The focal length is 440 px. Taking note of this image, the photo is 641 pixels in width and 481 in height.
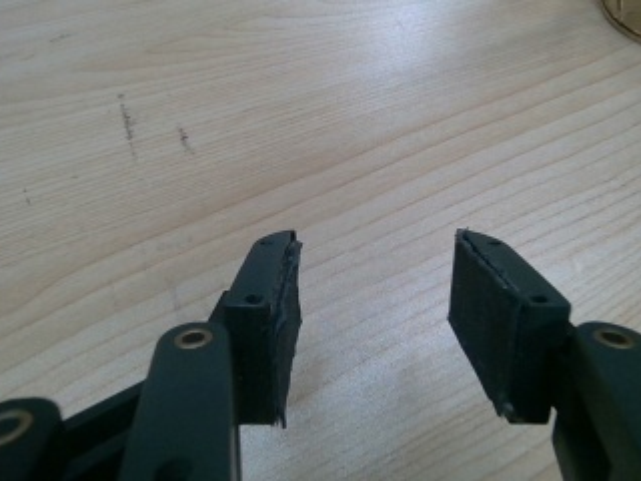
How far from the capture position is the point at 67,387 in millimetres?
135

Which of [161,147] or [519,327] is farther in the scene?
[161,147]

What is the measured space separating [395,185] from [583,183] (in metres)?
0.074

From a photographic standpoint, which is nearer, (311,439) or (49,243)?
(311,439)

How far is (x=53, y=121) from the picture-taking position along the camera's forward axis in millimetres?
191

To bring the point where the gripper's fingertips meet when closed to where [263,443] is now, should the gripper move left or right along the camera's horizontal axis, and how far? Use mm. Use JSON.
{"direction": "left", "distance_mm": 29}

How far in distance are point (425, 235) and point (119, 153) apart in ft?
0.421

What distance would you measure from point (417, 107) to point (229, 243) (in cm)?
10.1

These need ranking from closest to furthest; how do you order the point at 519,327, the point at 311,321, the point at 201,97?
1. the point at 519,327
2. the point at 311,321
3. the point at 201,97

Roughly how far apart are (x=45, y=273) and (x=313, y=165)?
0.345ft

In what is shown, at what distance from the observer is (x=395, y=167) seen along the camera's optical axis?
17.4 centimetres

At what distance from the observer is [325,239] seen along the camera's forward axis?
6.23 inches

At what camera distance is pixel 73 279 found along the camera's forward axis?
0.153 m

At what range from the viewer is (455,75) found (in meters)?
0.200

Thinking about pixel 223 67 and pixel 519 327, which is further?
pixel 223 67

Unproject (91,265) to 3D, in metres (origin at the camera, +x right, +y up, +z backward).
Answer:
(-0.081, -0.009, -0.156)

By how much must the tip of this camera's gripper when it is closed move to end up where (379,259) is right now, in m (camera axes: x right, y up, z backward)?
(0.009, 0.001, -0.041)

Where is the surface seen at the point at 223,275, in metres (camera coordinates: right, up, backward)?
(-0.034, -0.012, -0.152)

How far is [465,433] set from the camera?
125 millimetres

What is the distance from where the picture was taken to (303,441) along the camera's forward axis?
0.411 feet

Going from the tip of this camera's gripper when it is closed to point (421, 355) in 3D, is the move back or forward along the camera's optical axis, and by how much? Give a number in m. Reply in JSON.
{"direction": "forward", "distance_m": 0.023}

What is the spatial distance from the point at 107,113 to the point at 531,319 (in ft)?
0.624

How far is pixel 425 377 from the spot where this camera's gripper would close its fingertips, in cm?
4.5

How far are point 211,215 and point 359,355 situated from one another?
0.076 meters

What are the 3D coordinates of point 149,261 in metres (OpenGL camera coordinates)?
(-0.061, -0.008, -0.156)

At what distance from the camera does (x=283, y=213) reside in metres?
0.164

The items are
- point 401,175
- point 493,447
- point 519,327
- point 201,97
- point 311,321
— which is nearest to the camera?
point 519,327
